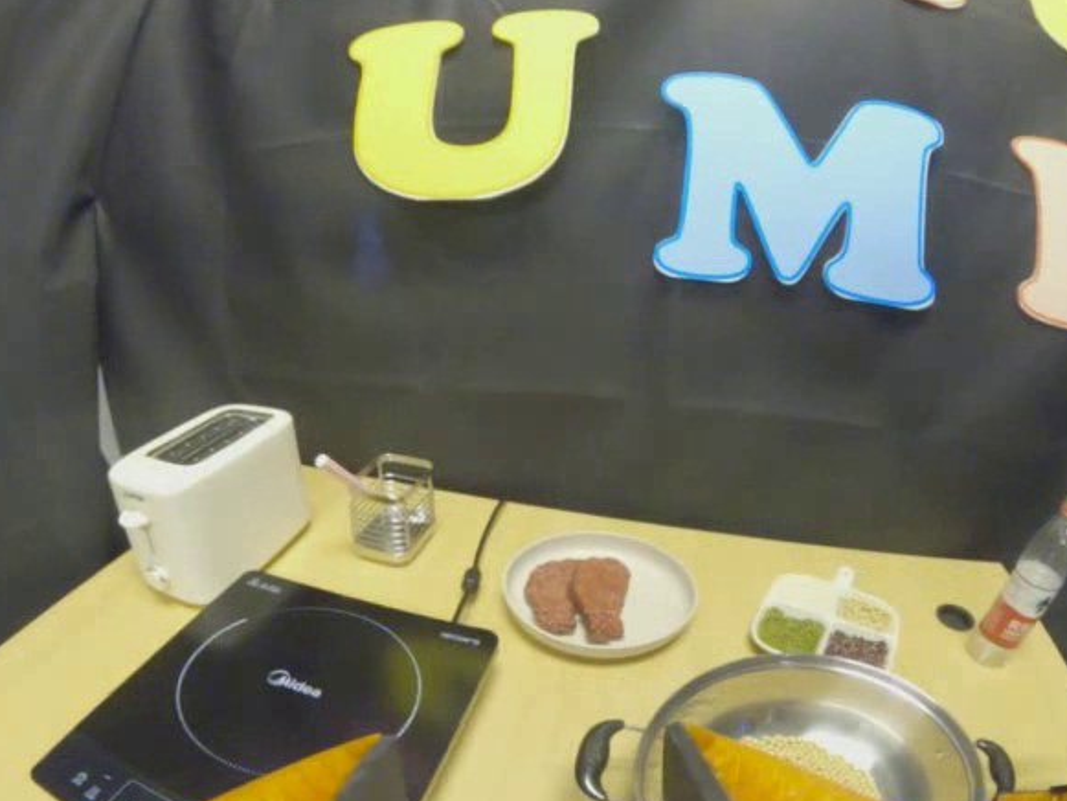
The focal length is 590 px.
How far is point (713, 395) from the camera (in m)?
0.757
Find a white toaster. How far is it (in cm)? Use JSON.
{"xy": [206, 487], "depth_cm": 54.2}
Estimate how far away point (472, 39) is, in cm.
60.1
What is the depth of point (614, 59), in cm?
58.4
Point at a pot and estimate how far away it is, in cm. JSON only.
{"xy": [818, 699], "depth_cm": 43.9}
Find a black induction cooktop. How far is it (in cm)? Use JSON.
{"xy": [303, 667], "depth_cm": 45.3}
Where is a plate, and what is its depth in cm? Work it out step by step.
Position in the image: (662, 594)
Opposite edges: (504, 595), (695, 595)
Apparent span = 695 - 504 = 191 px
Actual span ≈ 22.1 cm
Distance from the camera = focal length × actual span / apparent span = 590 × 22.1 / 191 = 68.3 cm
